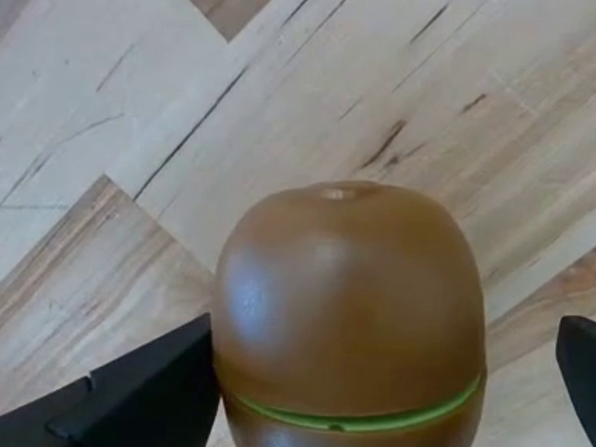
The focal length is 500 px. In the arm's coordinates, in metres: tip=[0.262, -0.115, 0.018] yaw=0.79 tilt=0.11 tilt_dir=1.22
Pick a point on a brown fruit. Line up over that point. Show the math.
Brown fruit: pixel (349, 310)
Spot straight below the gripper: (390, 341)
Offset right in the image ≈ -0.012 m
Offset up in the image ≈ 0.018 m
Image right, in the arm's axes = (cos(yaw), sin(yaw)) = (cos(0.79), sin(0.79)) = (0.704, 0.710)
Image up, in the arm's axes = (-sin(yaw), cos(yaw)) = (-0.710, 0.704)
Move = offset right · image right + offset up · image up = -0.012 · (0.704, 0.710) + 0.018 · (-0.710, 0.704) = (-0.021, 0.004) m
Goal = tip + move = (0.262, -0.115) + (-0.021, 0.004) = (0.241, -0.111) m
Length of the move = √((-0.021)² + 0.004²) = 0.021 m
Lined up before moving (within 0.02 m)? 0.021 ≥ 0.02, so no
